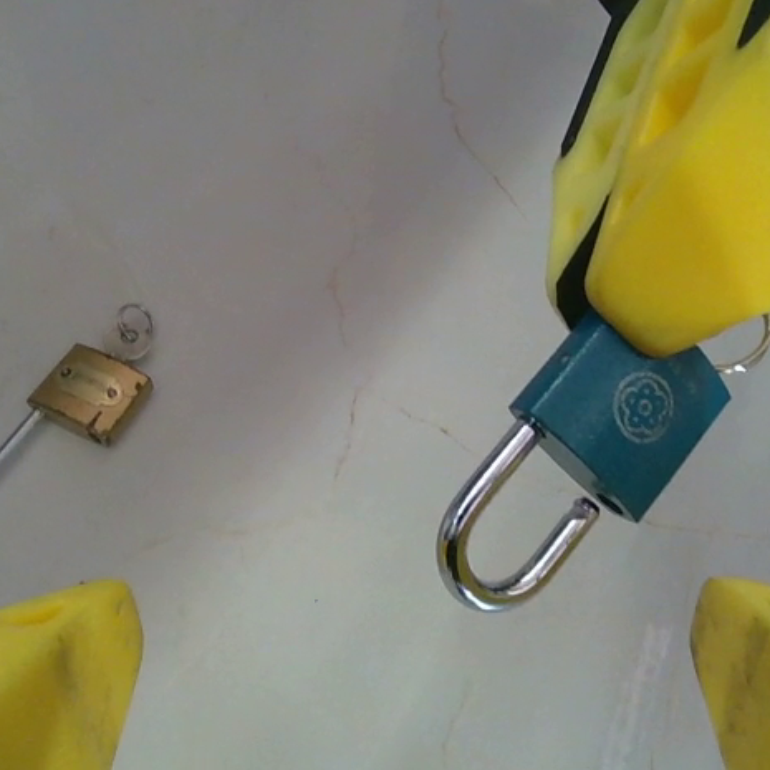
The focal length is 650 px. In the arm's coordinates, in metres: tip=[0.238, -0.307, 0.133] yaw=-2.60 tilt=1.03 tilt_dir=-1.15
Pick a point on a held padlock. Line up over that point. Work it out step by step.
Held padlock: at (628, 414)
Spot straight below the gripper: (340, 703)
Error right in the picture ≈ 0.026 m
Error up in the picture ≈ 0.022 m
Picture right, in the arm's axes = (cos(yaw), sin(yaw)) = (cos(-2.60), sin(-2.60)) = (-0.857, -0.516)
Picture up, in the arm's axes = (-sin(yaw), cos(yaw)) = (0.516, -0.857)
Move = error right × picture right + error up × picture up = 0.026 × (-0.857, -0.516) + 0.022 × (0.516, -0.857) = (-0.011, -0.032) m
New position = tip + move = (0.238, -0.307) + (-0.011, -0.032) = (0.227, -0.339) m
Distance to move = √((-0.011)² + (-0.032)²) = 0.034 m
Already lined up (within 0.02 m)? 0.034 ≥ 0.02, so no
